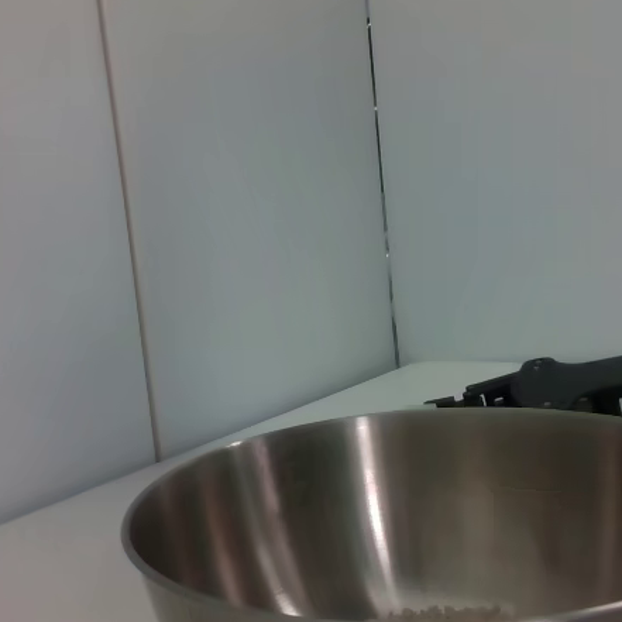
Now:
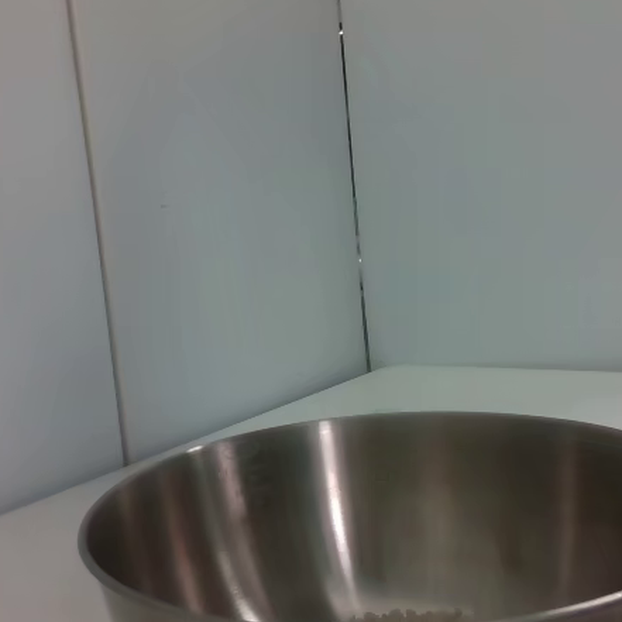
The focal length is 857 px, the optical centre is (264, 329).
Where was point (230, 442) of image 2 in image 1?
[267, 437]
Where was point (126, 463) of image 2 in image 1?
[158, 459]
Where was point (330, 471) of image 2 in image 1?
[367, 467]
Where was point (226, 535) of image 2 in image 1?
[264, 530]
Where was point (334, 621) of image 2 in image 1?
[373, 616]
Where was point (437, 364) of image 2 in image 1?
[468, 360]
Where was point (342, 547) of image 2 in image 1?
[380, 543]
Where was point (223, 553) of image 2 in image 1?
[262, 548]
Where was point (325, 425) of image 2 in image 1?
[362, 421]
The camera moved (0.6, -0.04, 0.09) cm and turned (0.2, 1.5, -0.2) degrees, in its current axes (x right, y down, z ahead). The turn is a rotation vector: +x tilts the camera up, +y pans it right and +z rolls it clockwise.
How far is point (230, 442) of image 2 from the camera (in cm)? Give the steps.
Same point in image 1: (267, 437)
Lens distortion: small
Without the rotation = (267, 437) rotated by (-0.2, -1.5, 0.2) degrees = (244, 440)
Shift in x = 244 - 230 = 14 px
Pixels from centre = 244 - 264 = -20 px
Depth = (focal length · move right - pixels from centre · move ahead) / shift = (857 · 0.6 - (-20) · 0.09) / 14 = (514.2 - (-1.8)) / 14 = 516 / 14 = 36.9 cm
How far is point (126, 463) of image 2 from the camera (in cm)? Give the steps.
Same point in image 1: (158, 459)
Lens distortion: small
Without the rotation = (158, 459) rotated by (-0.2, -1.5, 0.2) degrees = (135, 462)
Shift in x = 135 - 126 = 9 px, too small to triangulate
Depth by eye ≈ 70.2 cm
